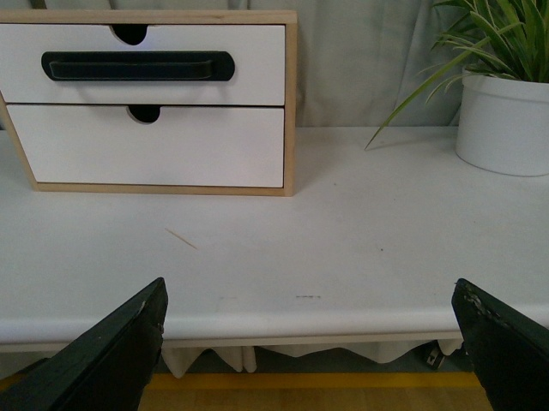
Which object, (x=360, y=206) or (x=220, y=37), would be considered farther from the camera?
(x=360, y=206)

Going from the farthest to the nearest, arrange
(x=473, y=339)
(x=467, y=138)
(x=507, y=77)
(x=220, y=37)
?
(x=467, y=138), (x=507, y=77), (x=220, y=37), (x=473, y=339)

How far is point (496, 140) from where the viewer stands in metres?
0.479

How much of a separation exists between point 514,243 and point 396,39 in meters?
0.406

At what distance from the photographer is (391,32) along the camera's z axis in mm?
582

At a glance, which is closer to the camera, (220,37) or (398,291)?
(398,291)

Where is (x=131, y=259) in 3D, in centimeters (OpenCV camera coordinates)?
(-14.2, 4.9, 33.7)

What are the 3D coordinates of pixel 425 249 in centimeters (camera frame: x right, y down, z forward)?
(15.5, 4.1, 34.9)

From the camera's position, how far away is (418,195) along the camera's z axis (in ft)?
1.464

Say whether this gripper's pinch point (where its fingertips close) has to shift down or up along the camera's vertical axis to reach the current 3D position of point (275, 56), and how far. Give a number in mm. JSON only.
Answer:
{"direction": "up", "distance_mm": 179}

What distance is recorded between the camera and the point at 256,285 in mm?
305

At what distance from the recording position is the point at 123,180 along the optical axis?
43.4cm

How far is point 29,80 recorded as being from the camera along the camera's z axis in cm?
36.9

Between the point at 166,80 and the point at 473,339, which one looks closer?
the point at 473,339

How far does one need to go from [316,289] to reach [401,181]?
0.255 meters

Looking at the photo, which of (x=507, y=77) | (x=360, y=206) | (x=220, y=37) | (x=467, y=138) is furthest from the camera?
(x=467, y=138)

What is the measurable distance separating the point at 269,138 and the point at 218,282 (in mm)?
178

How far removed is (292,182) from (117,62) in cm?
23.2

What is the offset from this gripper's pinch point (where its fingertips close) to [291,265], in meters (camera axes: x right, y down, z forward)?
(0.008, 0.031, 0.227)

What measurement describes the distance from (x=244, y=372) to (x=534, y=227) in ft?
2.840

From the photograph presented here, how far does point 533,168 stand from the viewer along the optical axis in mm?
479

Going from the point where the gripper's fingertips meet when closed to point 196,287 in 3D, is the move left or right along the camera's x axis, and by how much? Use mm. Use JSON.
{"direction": "left", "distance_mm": 78}

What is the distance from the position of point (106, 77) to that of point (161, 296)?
1.058 feet

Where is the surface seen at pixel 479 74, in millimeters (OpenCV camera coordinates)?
(281, -187, 466)

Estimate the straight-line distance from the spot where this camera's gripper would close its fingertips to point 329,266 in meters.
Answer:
0.233

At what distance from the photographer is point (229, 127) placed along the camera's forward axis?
0.390 m

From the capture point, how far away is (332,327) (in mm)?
275
